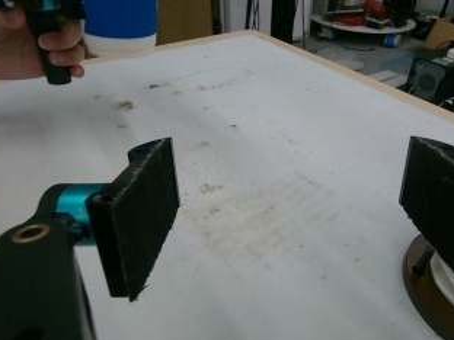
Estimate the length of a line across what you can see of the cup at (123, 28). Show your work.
Physical size ≈ 5.4 cm
Endpoints: (85, 28), (156, 28)
Size in pixels = 156 - 85 = 71 px
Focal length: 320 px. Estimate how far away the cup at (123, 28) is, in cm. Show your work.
Depth = focal length * physical size / size in pixels = 320 * 5.4 / 71 = 24.3 cm
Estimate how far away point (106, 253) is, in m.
0.071
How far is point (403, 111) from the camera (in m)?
0.445
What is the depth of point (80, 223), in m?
0.075
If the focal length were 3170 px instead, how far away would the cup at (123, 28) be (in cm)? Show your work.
Depth = focal length * physical size / size in pixels = 3170 * 5.4 / 71 = 241.1 cm
